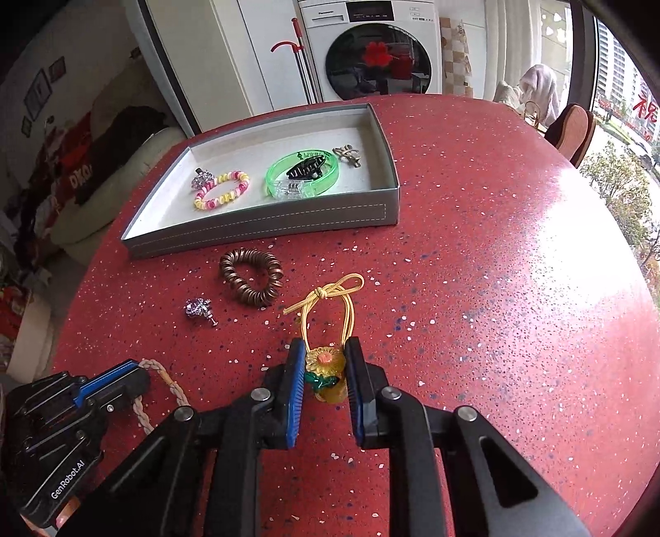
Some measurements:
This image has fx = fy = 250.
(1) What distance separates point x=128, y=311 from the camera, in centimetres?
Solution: 20.6 centimetres.
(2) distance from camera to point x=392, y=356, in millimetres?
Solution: 141 millimetres.
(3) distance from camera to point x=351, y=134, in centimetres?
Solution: 29.1 centimetres.
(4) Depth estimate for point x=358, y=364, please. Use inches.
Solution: 3.8 inches.
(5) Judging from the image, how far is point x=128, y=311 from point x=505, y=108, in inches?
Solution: 27.1 inches.
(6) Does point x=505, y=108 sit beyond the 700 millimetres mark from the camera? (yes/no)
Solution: No.
